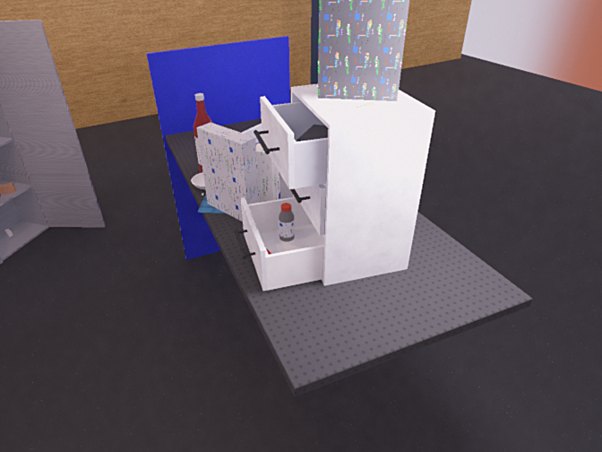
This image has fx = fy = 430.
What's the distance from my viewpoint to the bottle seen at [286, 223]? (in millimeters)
1228 millimeters
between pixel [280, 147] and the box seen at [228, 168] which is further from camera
the box seen at [228, 168]
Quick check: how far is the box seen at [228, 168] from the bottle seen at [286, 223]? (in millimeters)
254 millimeters
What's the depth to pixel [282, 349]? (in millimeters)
950 millimeters
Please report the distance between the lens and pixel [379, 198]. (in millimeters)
1021 millimeters
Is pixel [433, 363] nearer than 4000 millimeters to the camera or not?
yes
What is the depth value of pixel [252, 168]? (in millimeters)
1276 millimeters
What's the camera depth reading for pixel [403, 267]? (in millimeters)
1174 millimeters
